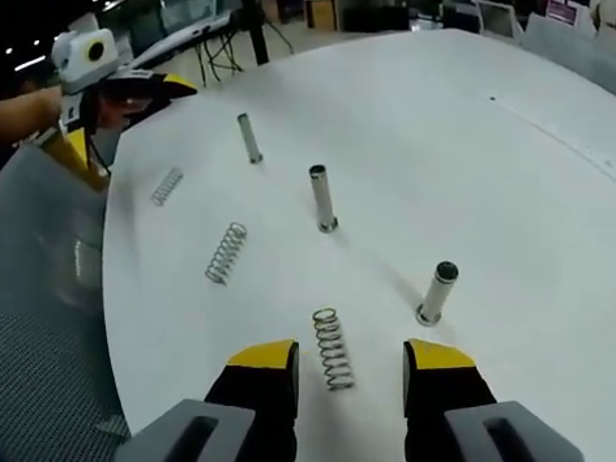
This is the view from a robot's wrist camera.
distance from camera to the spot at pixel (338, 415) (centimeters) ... 13.0
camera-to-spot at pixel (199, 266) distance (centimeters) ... 21.9
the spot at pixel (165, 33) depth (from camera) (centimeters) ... 374.5
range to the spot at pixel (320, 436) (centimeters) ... 12.4
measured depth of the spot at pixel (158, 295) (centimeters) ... 20.7
